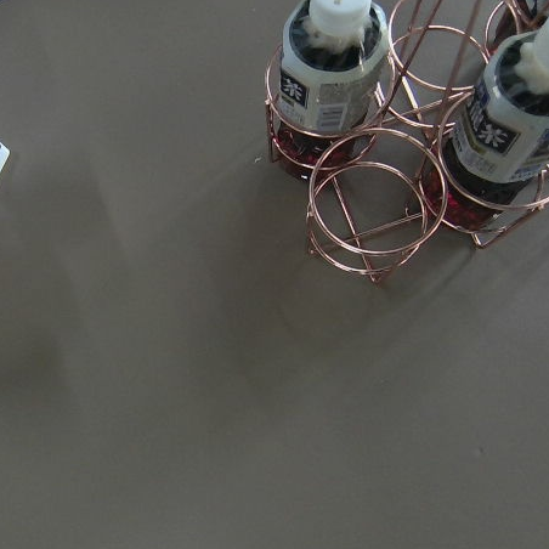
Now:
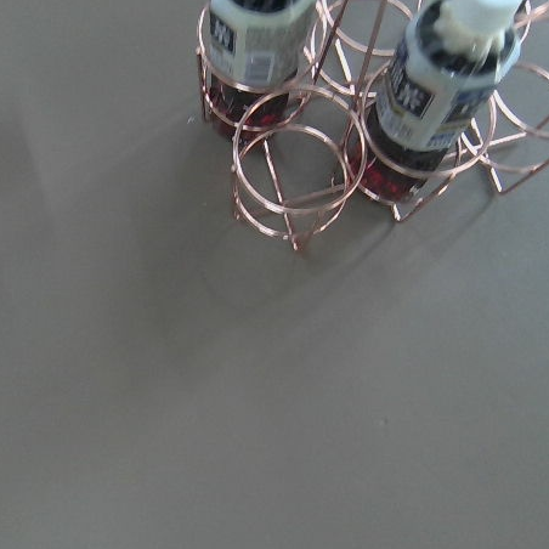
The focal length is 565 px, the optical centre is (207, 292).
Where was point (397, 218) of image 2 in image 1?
[478, 244]
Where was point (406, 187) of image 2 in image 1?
[487, 214]
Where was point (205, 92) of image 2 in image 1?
[273, 137]
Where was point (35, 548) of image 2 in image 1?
out of view
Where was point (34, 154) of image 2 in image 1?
[108, 204]
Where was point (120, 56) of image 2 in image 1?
[184, 102]
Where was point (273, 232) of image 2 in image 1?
[351, 269]
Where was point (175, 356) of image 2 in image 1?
[257, 396]
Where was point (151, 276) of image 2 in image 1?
[228, 317]
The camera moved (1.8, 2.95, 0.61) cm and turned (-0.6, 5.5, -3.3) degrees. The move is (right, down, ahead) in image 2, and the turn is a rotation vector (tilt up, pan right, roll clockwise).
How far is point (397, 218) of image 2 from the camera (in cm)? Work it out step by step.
In image 1: (478, 244)
Lens distortion: small
Without the rotation = (478, 244) rotated by (0.6, -5.5, 3.3) degrees = (417, 254)
Disparity in y = 254 - 218 = 36 px
Pixels from centre = 254 - 292 = -38 px
Depth = (focal length * move down - pixels from centre * move ahead) / disparity = (565 * 2.95 - (-38) * 0.61) / 36 = (1666.75 - (-23.18)) / 36 = 1689.93 / 36 = 46.9 cm
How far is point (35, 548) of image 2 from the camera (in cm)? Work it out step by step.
In image 1: out of view, so can't triangulate
Estimated depth ≈ 44.1 cm
